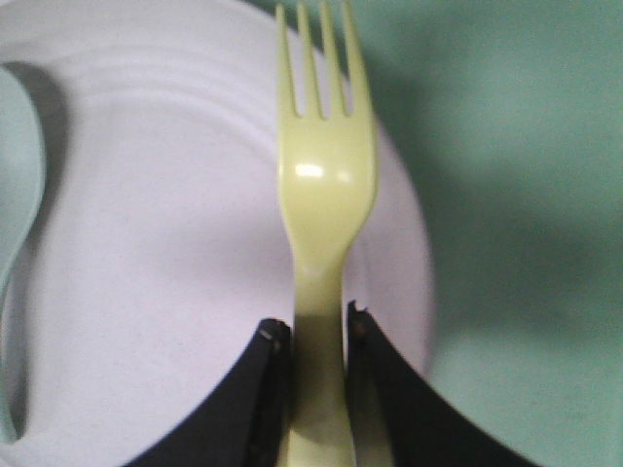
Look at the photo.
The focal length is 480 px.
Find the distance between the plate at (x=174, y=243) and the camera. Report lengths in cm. Approx. 18.8 cm.
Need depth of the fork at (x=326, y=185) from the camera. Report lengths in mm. Approx. 111 mm.
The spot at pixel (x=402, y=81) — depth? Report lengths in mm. Approx. 178 mm.
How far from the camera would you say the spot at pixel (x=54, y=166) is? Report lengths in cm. Approx. 19.0 cm.
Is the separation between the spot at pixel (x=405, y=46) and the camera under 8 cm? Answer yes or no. No.
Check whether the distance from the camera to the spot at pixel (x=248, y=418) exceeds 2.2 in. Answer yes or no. Yes.
